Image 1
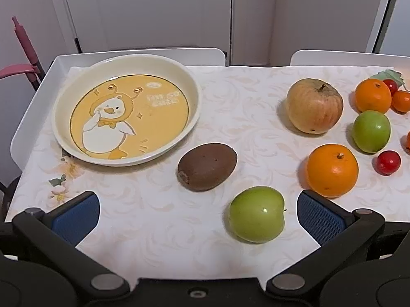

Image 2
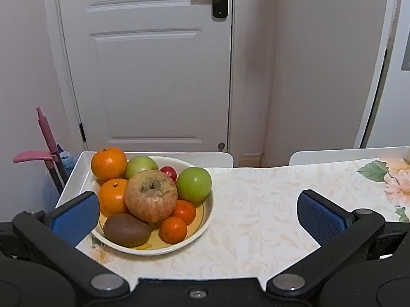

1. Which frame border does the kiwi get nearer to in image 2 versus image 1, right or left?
left
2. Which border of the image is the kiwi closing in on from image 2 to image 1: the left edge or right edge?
right edge
